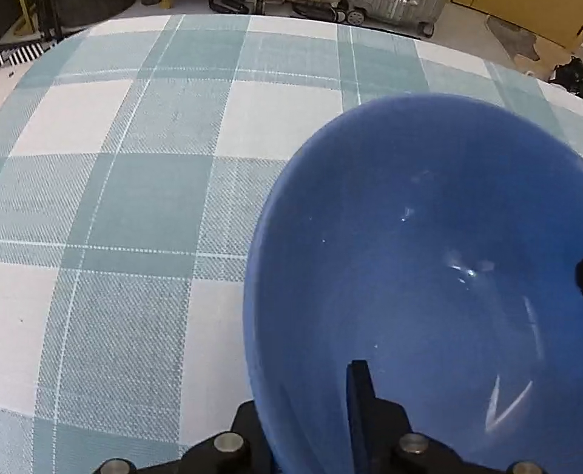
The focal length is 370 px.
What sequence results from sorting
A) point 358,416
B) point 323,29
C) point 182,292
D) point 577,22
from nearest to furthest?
point 358,416
point 182,292
point 323,29
point 577,22

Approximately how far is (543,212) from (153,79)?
289 mm

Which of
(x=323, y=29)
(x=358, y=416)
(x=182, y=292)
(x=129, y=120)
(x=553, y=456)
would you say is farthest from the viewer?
(x=323, y=29)

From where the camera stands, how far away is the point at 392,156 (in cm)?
14.6

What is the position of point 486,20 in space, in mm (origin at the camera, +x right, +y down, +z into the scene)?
(1076, -1286, 1670)

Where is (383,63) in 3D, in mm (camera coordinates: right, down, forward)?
(83, -166, 319)

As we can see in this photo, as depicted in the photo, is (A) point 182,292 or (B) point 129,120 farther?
(B) point 129,120

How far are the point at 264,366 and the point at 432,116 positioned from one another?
0.394 ft

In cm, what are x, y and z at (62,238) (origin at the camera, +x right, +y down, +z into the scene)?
(-14.0, -0.2, 19.7)

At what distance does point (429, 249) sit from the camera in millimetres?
166

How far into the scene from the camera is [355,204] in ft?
0.471

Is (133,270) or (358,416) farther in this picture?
(133,270)

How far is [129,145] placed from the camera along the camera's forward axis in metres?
0.236

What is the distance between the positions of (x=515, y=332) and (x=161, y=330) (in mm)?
178

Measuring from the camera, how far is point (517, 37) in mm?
1614

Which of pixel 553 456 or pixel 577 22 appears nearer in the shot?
pixel 553 456

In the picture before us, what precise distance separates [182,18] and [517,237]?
1.193 ft

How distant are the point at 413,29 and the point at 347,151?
5.236ft

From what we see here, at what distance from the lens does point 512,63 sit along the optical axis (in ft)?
4.640

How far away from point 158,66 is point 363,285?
258mm

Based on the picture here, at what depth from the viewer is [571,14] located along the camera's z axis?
5.280 feet

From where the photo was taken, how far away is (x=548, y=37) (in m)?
1.810

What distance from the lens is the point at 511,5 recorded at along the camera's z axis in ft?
5.487
